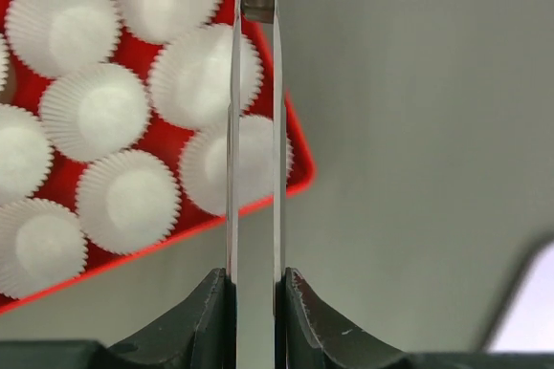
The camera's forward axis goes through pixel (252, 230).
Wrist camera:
1. In the camera's frame, with x right, y down, z forward, what is the (x, y, z) position of the paper cup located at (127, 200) in centimetres?
-9.2, -2.2, 27.4
